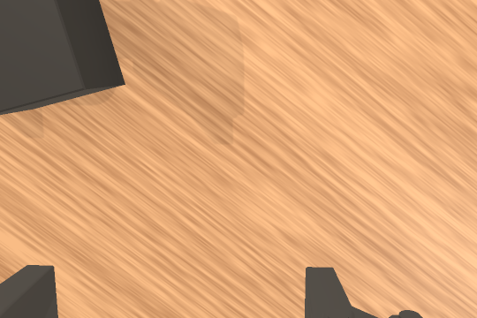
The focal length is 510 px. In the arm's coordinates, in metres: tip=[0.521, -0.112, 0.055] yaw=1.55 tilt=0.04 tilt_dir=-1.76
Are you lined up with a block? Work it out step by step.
Block: at (54, 53)
Where the gripper would land: (226, 210)
Offset right in the picture ≈ -0.053 m
Offset up in the picture ≈ 0.068 m
Picture right, in the arm's axes = (cos(yaw), sin(yaw)) = (cos(1.55), sin(1.55)) = (0.021, 1.000)
Picture up, in the arm's axes = (-sin(yaw), cos(yaw)) = (-1.000, 0.021)
Move = offset right × picture right + offset up × picture up = -0.053 × (0.021, 1.000) + 0.068 × (-1.000, 0.021) = (-0.069, -0.052) m
Target = tip + move = (0.521, -0.112) + (-0.069, -0.052) = (0.452, -0.164) m
Length of the move = √((-0.069)² + (-0.052)²) = 0.086 m
Lined up (within 0.02 m)? 0.086 ≥ 0.02, so no
